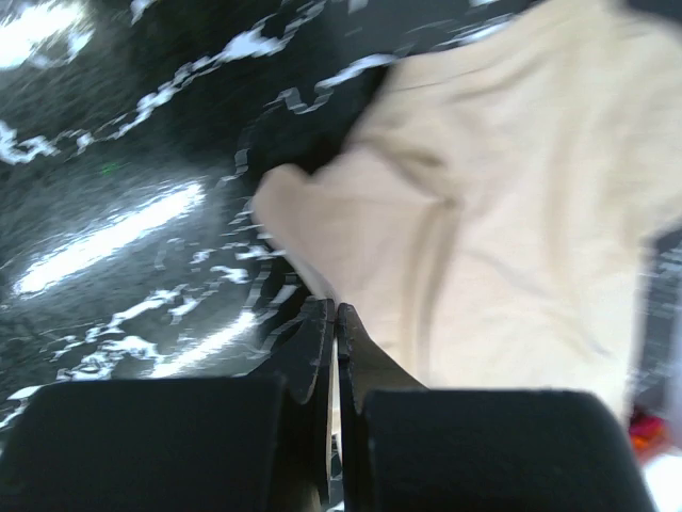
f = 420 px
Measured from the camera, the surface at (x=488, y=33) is 28.0 cm away.
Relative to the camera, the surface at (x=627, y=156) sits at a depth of 39.1 cm.
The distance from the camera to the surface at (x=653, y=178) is 42.3 cm.
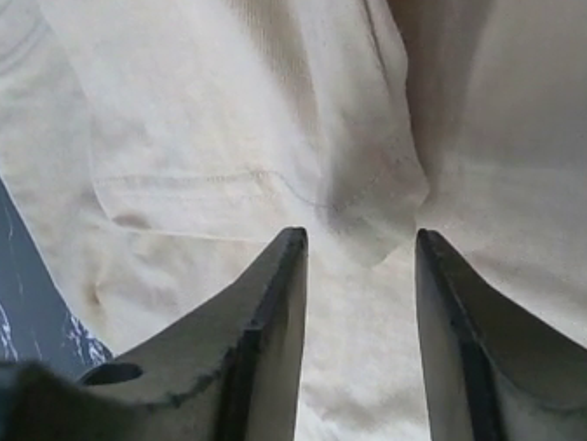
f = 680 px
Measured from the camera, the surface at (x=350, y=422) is 23.0 cm away.
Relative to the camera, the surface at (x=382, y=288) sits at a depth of 19.4 cm.
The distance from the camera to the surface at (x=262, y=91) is 17.9 cm.
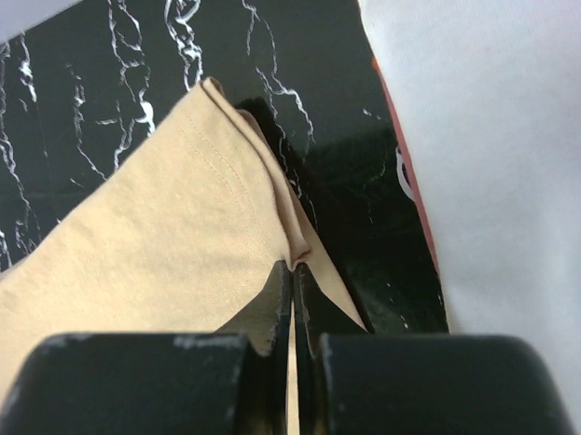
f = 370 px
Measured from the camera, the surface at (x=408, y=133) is 9.8 cm away.
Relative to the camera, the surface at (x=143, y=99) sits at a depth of 20.4 cm.
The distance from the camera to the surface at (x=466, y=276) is 9.6 cm.
